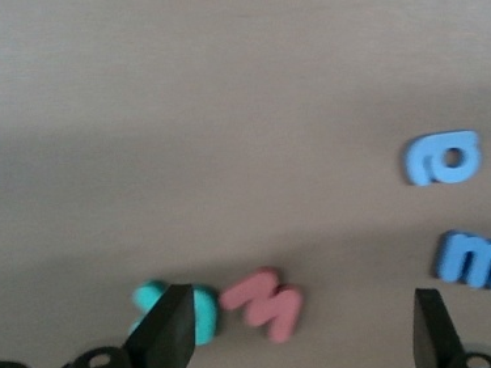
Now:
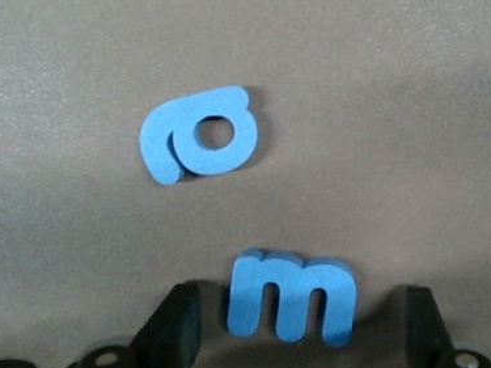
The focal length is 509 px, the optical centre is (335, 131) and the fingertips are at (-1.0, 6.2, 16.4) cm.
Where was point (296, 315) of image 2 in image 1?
[481, 272]
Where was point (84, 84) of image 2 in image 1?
[369, 120]
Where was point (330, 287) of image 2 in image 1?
out of view
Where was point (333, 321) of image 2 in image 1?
out of view
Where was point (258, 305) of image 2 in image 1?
[460, 264]
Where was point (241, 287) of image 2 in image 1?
[452, 252]
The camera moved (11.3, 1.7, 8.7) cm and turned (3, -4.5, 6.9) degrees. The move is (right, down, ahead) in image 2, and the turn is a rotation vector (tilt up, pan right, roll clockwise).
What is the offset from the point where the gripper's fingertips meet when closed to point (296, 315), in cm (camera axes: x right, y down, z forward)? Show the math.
Same point in image 1: (481, 272)
Lens distortion: small
Without the rotation = (481, 272) rotated by (-3, 4.5, -6.9) degrees = (546, 283)
Disparity in x = 546 - 296 = 250 px
Pixels from centre = 546 - 335 = 211 px
Depth = (focal length × move right - pixels from centre × move ahead) / disparity = (509 × 11.3 - 211 × 8.7) / 250 = (5751.7 - 1835.7) / 250 = 3916 / 250 = 15.7 cm
Right of the camera = (x - centre x) × depth / focal length = (296 - 335) × 15.7 / 509 = -1.2 cm
Down from the camera = (y - centre y) × depth / focal length = (315 - 131) × 15.7 / 509 = 5.7 cm
From the fingertips = (right, down, depth) - fingertips = (-1.2, 5.7, 15.7) - (-1.0, 6.2, 16.4) = (-0.2, -0.5, -0.7) cm
Between the fingers? yes
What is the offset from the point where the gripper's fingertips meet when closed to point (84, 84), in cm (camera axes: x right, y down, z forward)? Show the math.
Same point in image 1: (369, 120)
Lens distortion: small
Without the rotation = (369, 120) rotated by (-3, 4.5, -6.9) degrees = (409, 140)
Disparity in x = 409 - 84 = 325 px
Pixels from centre = 409 - 335 = 74 px
Depth = (focal length × move right - pixels from centre × move ahead) / disparity = (509 × 11.3 - 74 × 8.7) / 325 = (5751.7 - 643.8) / 325 = 5107.9 / 325 = 15.7 cm
Right of the camera = (x - centre x) × depth / focal length = (84 - 335) × 15.7 / 509 = -7.7 cm
Down from the camera = (y - centre y) × depth / focal length = (84 - 131) × 15.7 / 509 = -1.4 cm
From the fingertips = (right, down, depth) - fingertips = (-7.7, -1.4, 15.7) - (-1.0, 6.2, 16.4) = (-6.7, -7.6, -0.7) cm
Between the fingers? no
